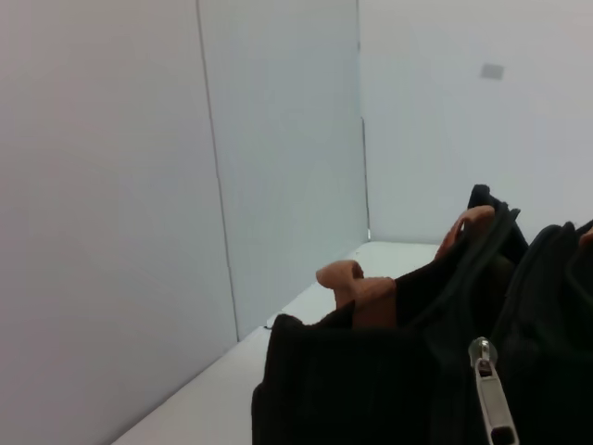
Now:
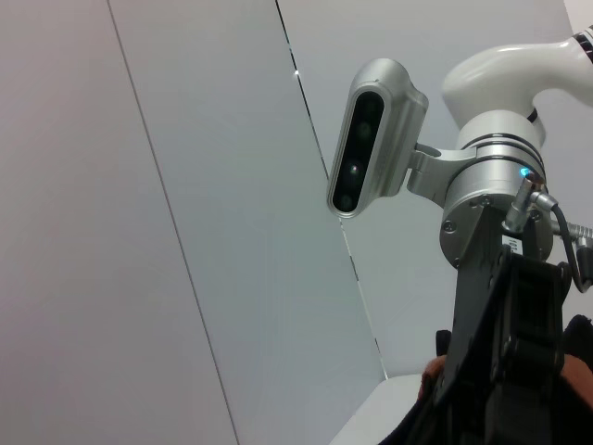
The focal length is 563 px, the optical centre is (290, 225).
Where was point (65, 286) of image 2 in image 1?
[82, 70]
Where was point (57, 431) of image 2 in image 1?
[62, 216]
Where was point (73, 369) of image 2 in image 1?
[83, 158]
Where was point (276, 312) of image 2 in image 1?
[283, 154]
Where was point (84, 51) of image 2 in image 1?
out of view
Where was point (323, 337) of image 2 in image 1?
[322, 190]
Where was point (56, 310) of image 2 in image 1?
[71, 92]
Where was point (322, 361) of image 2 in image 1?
[317, 211]
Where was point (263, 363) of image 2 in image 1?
[263, 200]
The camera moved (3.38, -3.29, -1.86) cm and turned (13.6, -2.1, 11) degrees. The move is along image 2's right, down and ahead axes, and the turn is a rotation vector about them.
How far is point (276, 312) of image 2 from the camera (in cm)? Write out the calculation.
Match in image 1: (283, 154)
Lens distortion: small
With the camera's turn undone = (283, 154) rotated by (-13.6, 2.1, -11) degrees = (303, 288)
Shift in x = 303 − 276 = 27 px
Pixels from centre = 303 − 290 = 13 px
Depth = (focal length × move right − pixels from centre × move ahead) / shift = (563 × 3.38 − 13 × (-1.86)) / 27 = (1902.94 − (-24.18)) / 27 = 1927.12 / 27 = 71.4 cm
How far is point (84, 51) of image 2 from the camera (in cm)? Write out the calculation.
Match in image 1: out of view, so can't triangulate
Depth ≈ 54.9 cm
